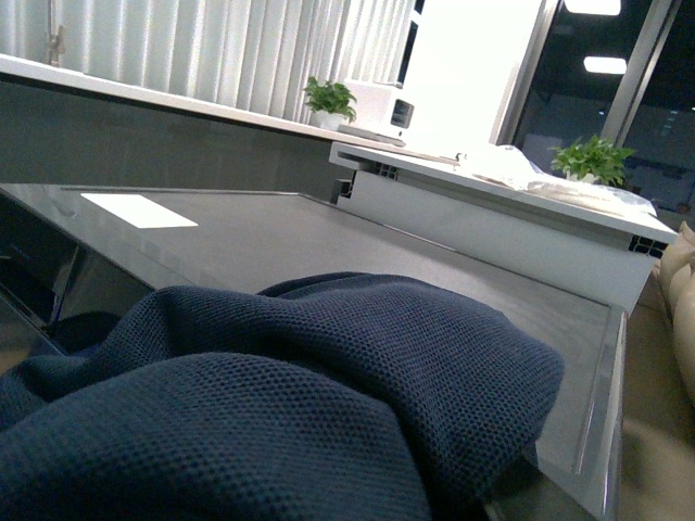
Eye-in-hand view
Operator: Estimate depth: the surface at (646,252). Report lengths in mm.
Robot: 647
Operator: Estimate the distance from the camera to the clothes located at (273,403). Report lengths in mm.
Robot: 62
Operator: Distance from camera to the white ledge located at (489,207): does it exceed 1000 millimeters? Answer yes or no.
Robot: no
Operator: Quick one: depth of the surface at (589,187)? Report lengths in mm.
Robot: 719
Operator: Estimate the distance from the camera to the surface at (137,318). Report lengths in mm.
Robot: 86
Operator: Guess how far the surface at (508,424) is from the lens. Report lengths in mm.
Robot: 65
